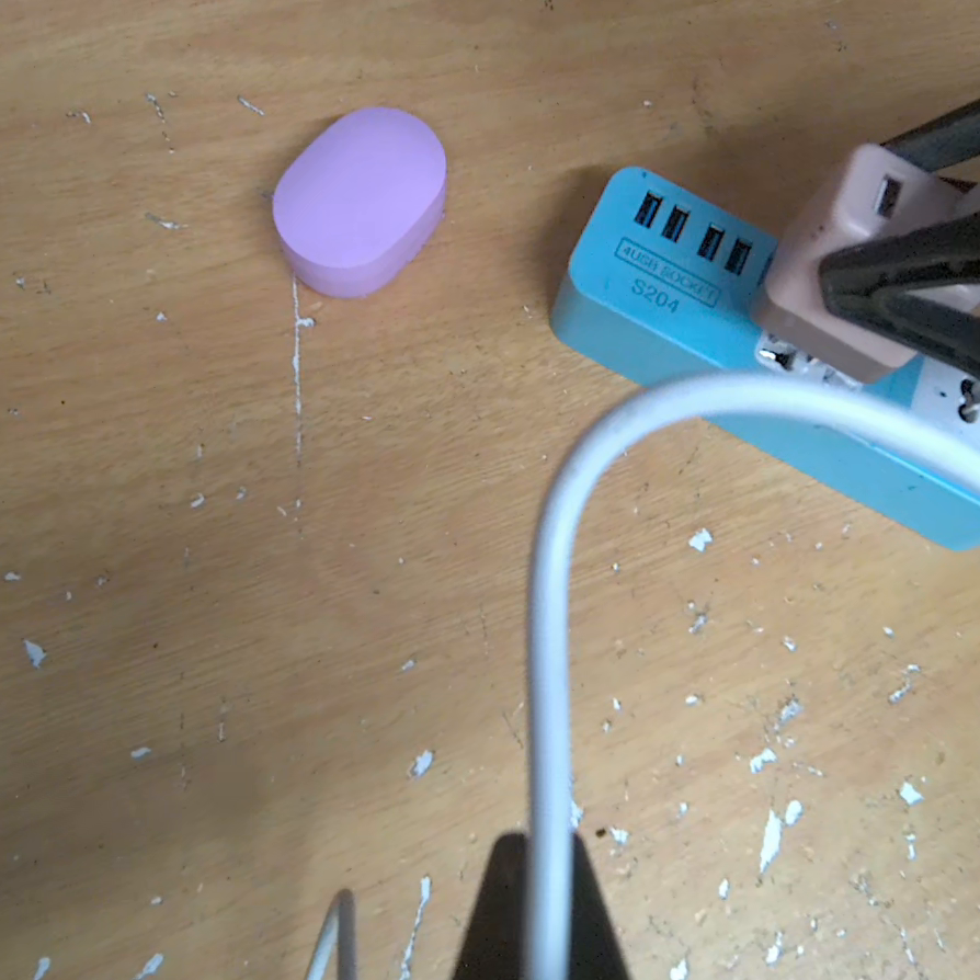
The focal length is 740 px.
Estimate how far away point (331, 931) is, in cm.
18.7
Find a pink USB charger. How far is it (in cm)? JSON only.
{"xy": [811, 284], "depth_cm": 18.2}
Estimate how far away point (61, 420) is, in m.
0.215
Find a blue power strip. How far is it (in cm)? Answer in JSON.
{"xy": [671, 296], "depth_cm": 21.9}
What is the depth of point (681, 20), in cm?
29.4
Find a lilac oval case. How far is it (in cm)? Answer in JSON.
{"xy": [362, 200], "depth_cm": 22.2}
